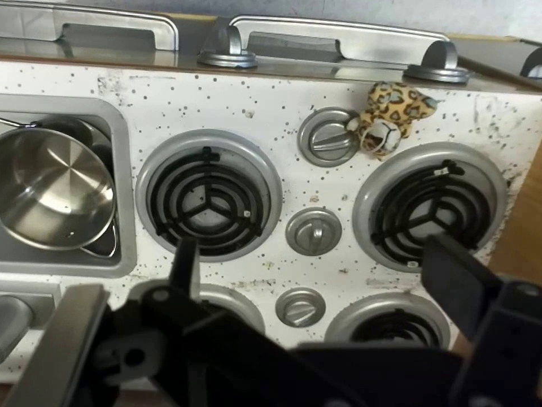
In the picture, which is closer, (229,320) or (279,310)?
(229,320)

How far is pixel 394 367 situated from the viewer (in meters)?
0.087

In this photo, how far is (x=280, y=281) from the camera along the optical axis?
16.99 inches

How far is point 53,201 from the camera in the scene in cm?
39.9

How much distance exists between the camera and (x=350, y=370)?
86 mm

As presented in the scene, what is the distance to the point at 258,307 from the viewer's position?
0.446 m

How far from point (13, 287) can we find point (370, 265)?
36.8 cm

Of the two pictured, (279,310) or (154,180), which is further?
(279,310)

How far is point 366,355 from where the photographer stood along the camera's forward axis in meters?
0.090

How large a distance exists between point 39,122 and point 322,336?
360mm

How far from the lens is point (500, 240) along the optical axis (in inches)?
15.76

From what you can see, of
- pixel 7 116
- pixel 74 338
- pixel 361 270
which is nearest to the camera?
pixel 74 338

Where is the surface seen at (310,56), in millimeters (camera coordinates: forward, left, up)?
(443, -41, 155)

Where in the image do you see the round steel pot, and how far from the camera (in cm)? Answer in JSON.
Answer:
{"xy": [45, 187], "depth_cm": 39.3}

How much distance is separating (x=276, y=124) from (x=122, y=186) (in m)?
0.151

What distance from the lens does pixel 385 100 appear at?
1.061ft

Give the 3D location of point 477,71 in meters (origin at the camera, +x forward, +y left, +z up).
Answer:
(0.458, -0.219, 0.141)

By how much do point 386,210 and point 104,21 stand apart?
1.130 ft
